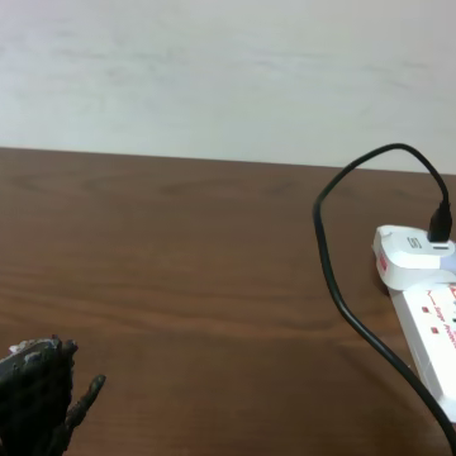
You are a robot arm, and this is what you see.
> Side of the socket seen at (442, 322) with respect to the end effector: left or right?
Easy: right.
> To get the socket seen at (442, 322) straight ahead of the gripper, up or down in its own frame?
You'd move down.
